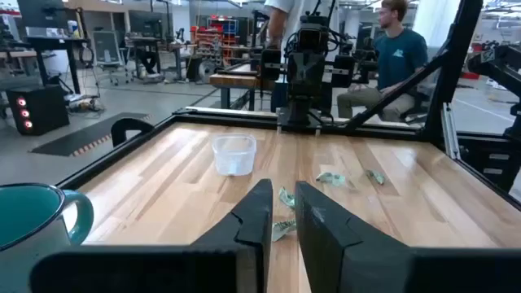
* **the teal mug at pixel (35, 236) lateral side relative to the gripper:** left
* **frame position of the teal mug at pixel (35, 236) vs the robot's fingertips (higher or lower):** lower
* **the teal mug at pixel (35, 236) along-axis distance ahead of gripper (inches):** 3
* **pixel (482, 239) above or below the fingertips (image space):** below
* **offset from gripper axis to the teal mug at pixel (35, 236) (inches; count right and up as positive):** (-8, -3)
